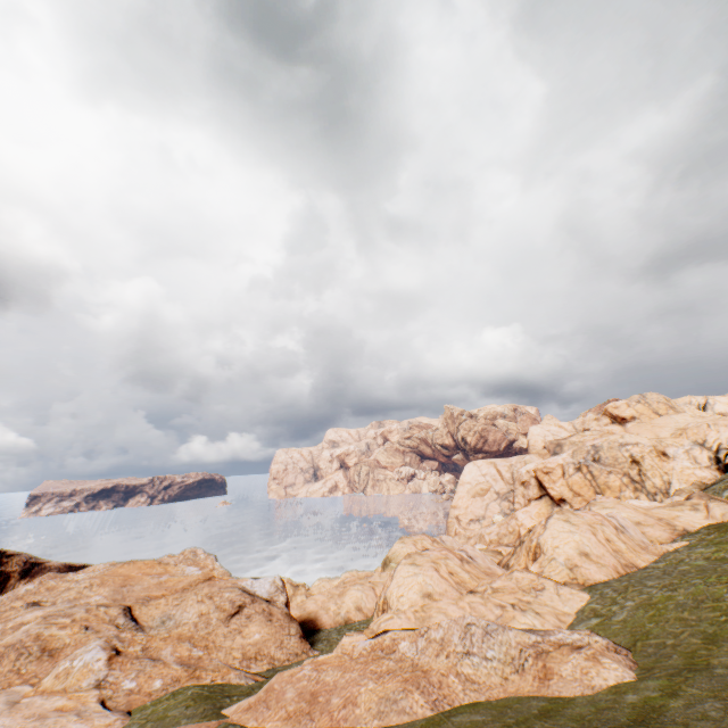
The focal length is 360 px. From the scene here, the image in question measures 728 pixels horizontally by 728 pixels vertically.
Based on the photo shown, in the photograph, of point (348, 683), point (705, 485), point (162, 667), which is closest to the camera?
point (348, 683)

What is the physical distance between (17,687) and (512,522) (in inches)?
2979

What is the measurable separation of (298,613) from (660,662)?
35303mm

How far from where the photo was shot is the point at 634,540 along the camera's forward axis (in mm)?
37219

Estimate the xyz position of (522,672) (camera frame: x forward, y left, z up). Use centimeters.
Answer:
(1599, -697, -1357)

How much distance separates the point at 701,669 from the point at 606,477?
63.5 m

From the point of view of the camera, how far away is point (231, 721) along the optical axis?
52.7 ft

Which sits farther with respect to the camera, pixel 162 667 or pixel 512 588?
pixel 512 588

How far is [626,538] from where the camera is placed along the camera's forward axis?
119 feet

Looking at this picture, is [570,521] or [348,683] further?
[570,521]

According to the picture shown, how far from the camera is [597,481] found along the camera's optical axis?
2699 inches

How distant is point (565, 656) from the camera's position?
52.9 ft

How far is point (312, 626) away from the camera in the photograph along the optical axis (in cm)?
3834

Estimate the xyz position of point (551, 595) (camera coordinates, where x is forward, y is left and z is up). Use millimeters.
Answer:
(25906, -13317, -16475)

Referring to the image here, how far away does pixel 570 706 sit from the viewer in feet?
42.8

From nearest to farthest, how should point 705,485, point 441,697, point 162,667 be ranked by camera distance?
point 441,697
point 162,667
point 705,485

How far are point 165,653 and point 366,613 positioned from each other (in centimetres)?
2161

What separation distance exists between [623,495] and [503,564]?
39.0 meters

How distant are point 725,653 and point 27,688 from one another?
116ft

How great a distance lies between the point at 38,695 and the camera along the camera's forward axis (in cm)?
2017

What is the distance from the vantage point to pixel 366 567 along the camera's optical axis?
249 feet

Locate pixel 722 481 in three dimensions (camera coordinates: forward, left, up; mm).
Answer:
(57375, -56568, -18557)

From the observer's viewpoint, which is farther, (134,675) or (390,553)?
(390,553)
